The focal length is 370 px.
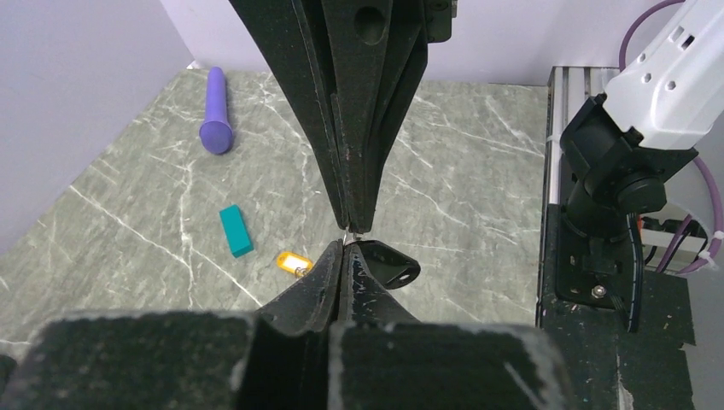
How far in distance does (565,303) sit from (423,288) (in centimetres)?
14.0

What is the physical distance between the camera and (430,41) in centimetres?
14.8

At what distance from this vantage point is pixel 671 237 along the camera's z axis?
38.3 centimetres

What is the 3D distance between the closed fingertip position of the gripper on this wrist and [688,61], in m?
0.263

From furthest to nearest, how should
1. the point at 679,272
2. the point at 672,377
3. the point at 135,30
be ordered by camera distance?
the point at 135,30, the point at 679,272, the point at 672,377

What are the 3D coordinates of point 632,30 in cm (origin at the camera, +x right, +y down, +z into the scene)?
(34.1, -22.3, 45.9)

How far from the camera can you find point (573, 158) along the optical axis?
330 millimetres

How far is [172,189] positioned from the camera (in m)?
0.552

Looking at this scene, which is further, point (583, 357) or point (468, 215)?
point (468, 215)

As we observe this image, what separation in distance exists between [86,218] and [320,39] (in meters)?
0.599

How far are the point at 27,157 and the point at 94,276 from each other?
227 millimetres

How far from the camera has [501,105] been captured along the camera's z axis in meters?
0.546

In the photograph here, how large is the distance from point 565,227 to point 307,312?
394 mm

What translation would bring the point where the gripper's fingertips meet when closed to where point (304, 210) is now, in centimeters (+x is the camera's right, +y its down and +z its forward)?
(-6.9, -1.3, 33.7)

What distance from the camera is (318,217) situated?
47.6 cm

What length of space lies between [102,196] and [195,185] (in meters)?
0.159

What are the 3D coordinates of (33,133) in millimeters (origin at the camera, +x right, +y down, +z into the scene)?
(-487, -109, 543)

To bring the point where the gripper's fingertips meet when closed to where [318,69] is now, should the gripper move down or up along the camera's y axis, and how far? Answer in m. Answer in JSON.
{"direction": "up", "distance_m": 0.057}

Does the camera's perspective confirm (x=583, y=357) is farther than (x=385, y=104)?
Yes

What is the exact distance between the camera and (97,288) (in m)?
0.466

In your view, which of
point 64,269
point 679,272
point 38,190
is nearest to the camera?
point 679,272

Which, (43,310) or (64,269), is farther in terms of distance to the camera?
(64,269)

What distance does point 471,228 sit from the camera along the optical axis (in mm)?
429

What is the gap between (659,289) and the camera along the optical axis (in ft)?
1.149

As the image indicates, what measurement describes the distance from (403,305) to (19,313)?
484 millimetres

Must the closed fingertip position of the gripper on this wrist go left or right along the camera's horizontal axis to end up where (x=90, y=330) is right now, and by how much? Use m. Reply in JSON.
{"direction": "left", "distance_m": 0.019}

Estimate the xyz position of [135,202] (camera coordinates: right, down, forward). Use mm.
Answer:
(-339, -8, 550)
